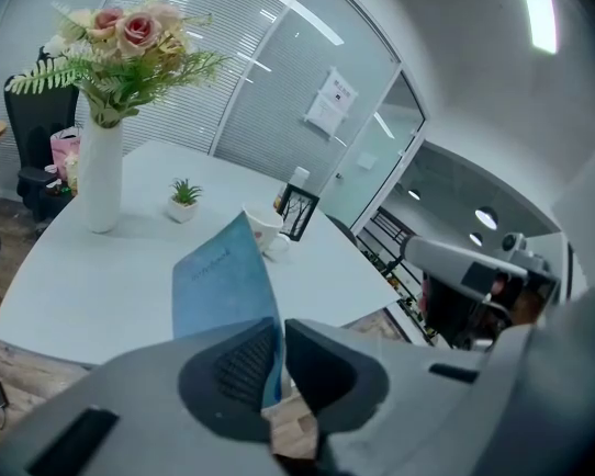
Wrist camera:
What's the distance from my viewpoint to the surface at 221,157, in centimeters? about 103.1 cm
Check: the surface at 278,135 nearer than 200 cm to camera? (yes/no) yes
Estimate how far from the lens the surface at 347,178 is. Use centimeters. about 238.0 cm
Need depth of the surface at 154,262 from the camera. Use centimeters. about 20.8 cm
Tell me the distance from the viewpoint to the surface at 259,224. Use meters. about 0.312 m
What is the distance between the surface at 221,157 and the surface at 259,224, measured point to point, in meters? about 1.017 m
